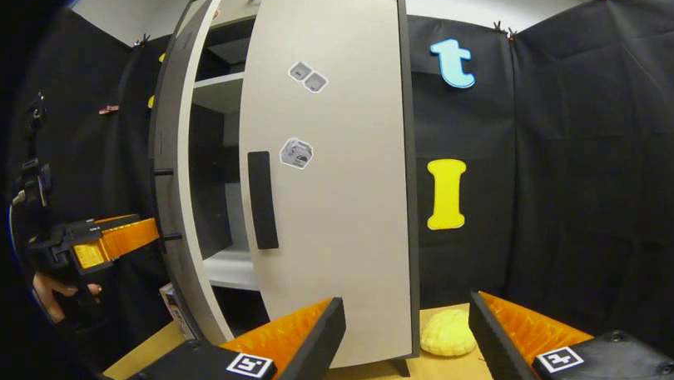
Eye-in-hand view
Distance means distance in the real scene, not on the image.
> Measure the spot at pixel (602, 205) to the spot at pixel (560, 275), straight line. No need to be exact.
About 345 mm.
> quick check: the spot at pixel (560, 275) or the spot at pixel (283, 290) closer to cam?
The spot at pixel (283, 290).
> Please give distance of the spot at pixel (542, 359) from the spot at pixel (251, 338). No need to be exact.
About 118 mm.
